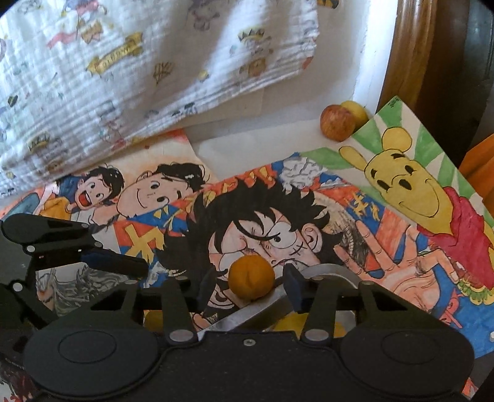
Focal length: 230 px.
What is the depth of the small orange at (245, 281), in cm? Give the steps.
True span ≈ 3.6 cm
Opposite edges: (233, 292), (269, 263)
Apparent span = √((269 − 233)² + (292 − 263)²) = 46 px
Distance = focal length × true span / apparent span = 230 × 3.6 / 46 = 18.0 cm
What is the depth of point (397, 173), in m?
0.312
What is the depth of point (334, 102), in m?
0.402
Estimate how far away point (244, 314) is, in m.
0.163
